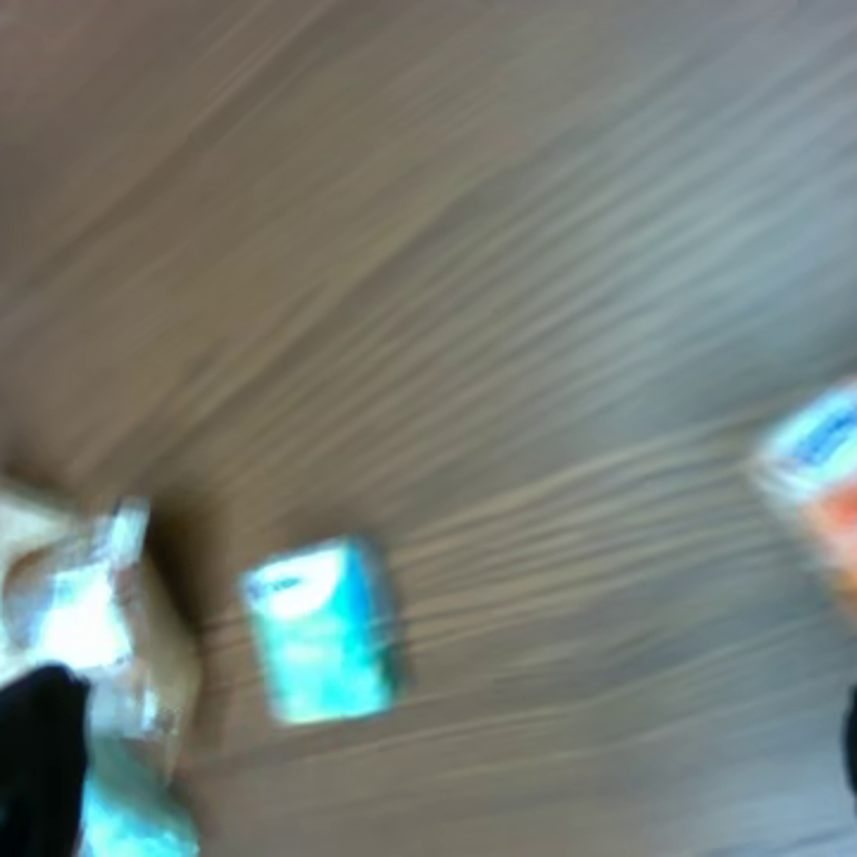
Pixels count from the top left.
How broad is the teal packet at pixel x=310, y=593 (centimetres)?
6.1 cm
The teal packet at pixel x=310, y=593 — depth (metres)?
0.335 m
